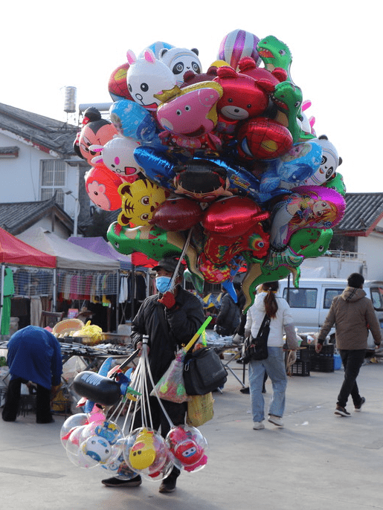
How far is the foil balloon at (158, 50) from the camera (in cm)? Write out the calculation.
Opposite edges: (138, 57), (174, 46)
Real size ≈ 32.1 cm
Apparent size = √((174 - 138)² + (57 - 46)²) = 38 px
Focal length ≈ 690 px
Distance from the camera = focal length · real size / apparent size = 690 · 32.1 / 38 = 582.9 cm
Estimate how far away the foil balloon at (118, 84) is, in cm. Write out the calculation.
Opposite edges: (125, 62), (129, 100)
Real size ≈ 32.3 cm
Apparent size = √((129 - 125)² + (100 - 62)²) = 38 px
Distance from the camera = focal length · real size / apparent size = 690 · 32.3 / 38 = 586.5 cm
